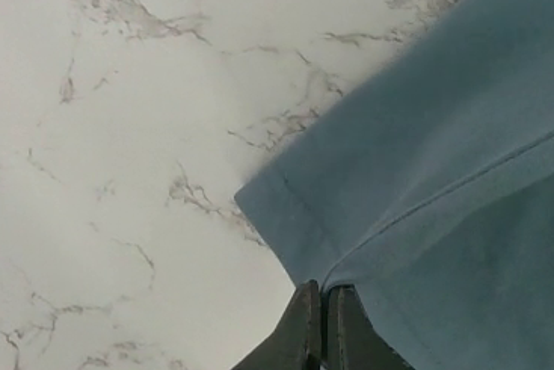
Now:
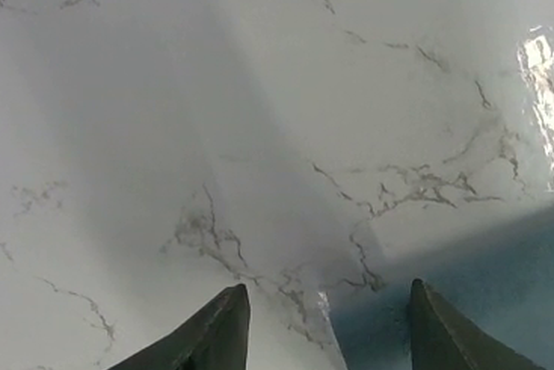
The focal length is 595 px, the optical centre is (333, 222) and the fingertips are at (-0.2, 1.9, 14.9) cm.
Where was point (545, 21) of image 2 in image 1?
[323, 6]
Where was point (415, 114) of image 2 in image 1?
[271, 83]
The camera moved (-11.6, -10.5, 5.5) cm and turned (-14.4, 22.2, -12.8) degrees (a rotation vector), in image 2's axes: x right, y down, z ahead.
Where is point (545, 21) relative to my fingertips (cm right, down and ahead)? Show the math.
Match in image 1: (323, 6)
Lens distortion: small
Corrected for the turn = (323, 6) rotated by (14.4, -22.2, 12.8) degrees = (141, -236)
Disparity in x = 141 - 545 = -404 px
Pixels from centre = 141 - 333 = -192 px
Depth = (focal length * move right - pixels from centre * move ahead) / disparity = (595 * (-11.6) - (-192) * 5.5) / (-404) = (-6902 - (-1056)) / (-404) = -5846 / (-404) = 14.5 cm
Right of the camera = (x - centre x) * depth / focal length = (545 - 333) * 14.5 / 595 = 5.2 cm
Down from the camera = (y - centre y) * depth / focal length = (21 - 222) * 14.5 / 595 = -4.9 cm
Offset = (right, down, depth) - fingertips = (5.2, -4.9, 14.5) - (-0.2, 1.9, 14.9) = (5.4, -6.8, -0.4) cm
Between the fingers? no
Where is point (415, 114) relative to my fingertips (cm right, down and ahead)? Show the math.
Match in image 1: (271, 83)
Lens distortion: small
Corrected for the turn = (271, 83) rotated by (14.4, -22.2, 12.8) degrees = (56, -162)
Disparity in x = 56 - 415 = -359 px
Pixels from centre = 56 - 333 = -277 px
Depth = (focal length * move right - pixels from centre * move ahead) / disparity = (595 * (-11.6) - (-277) * 5.5) / (-359) = (-6902 - (-1523.5)) / (-359) = -5378.5 / (-359) = 15.0 cm
Right of the camera = (x - centre x) * depth / focal length = (415 - 333) * 15.0 / 595 = 2.1 cm
Down from the camera = (y - centre y) * depth / focal length = (114 - 222) * 15.0 / 595 = -2.7 cm
Offset = (right, down, depth) - fingertips = (2.1, -2.7, 15.0) - (-0.2, 1.9, 14.9) = (2.3, -4.6, 0.1) cm
Between the fingers? no
